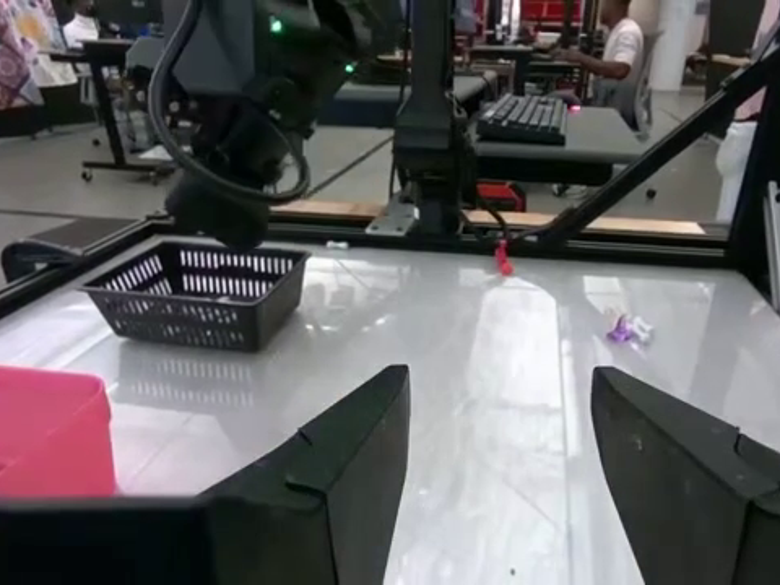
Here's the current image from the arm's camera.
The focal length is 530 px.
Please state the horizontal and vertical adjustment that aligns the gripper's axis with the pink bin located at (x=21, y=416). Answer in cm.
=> Move the gripper 26.0 centimetres left and 11.1 centimetres down.
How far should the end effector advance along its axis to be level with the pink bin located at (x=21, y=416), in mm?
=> 161 millimetres in the pointing direction.
